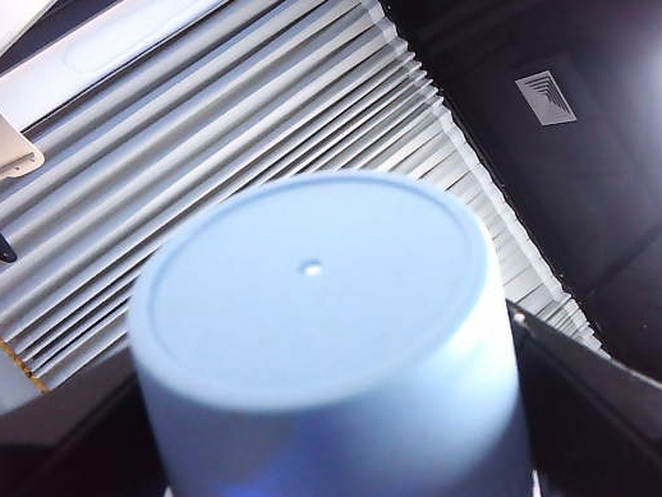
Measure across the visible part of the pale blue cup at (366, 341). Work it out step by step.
Real size ≈ 6.2 cm
Opposite edges: (129, 341), (513, 341)
Apparent size = 513 - 129 = 384 px
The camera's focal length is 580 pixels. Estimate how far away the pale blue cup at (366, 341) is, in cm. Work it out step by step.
Distance = focal length × real size / apparent size = 580 × 6.2 / 384 = 9.4 cm
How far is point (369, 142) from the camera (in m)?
2.564
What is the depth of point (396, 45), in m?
2.515
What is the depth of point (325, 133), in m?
2.461
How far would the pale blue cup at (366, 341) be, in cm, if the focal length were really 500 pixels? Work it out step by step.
Distance = focal length × real size / apparent size = 500 × 6.2 / 384 = 8.1 cm
